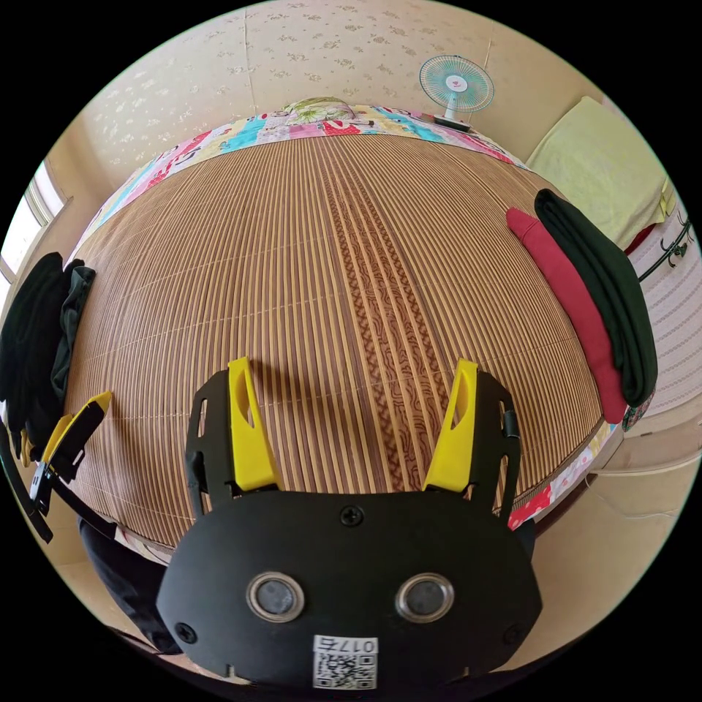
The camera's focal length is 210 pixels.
What's the depth to pixel [353, 333]? Round it. Reply in plain English. From where the picture was taken, pixel [353, 333] is about 7 in away.
What's the depth to pixel [302, 346]? Round it. Reply in plain English. From where the picture was taken, pixel [302, 346] is about 7 in away.
What's the depth to pixel [364, 364]? Round it. Reply in plain English. From where the picture was taken, pixel [364, 364] is about 7 in away.
What's the depth to pixel [420, 387]? Round it. Reply in plain English. From where the picture was taken, pixel [420, 387] is about 7 in away.
What's the depth to pixel [269, 358]? Round it. Reply in plain English. From where the picture was taken, pixel [269, 358] is about 7 in away.
What's the depth to pixel [365, 240]? Round it. Reply in plain English. From where the picture was taken, pixel [365, 240] is about 9 in away.
the camera and pixel [403, 264] more than 11 in apart? no
